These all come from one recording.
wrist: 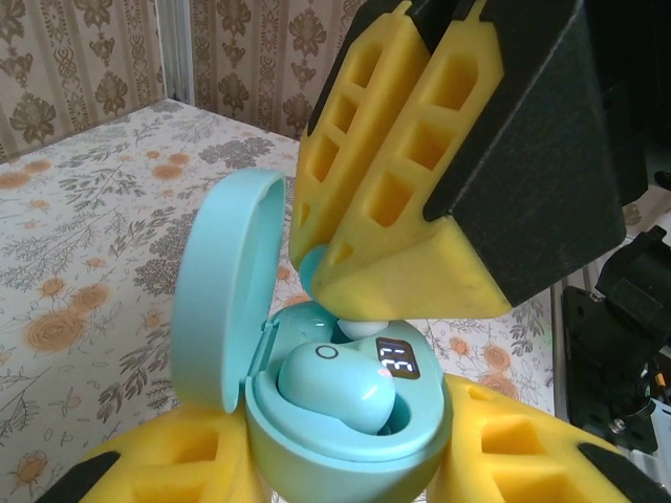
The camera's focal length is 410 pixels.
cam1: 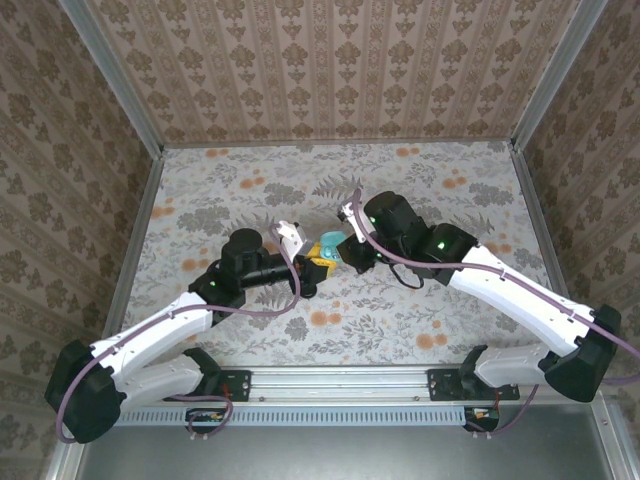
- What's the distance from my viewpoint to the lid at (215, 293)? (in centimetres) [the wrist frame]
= 5.3
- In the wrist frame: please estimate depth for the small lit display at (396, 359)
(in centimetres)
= 8.6
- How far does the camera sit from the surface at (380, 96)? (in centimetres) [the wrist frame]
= 9.0
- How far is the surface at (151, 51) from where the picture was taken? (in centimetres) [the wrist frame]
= 73.5
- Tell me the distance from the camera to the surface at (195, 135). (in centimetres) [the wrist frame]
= 66.8
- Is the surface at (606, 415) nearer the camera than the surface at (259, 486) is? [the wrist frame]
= no
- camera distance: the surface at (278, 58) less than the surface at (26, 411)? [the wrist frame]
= no
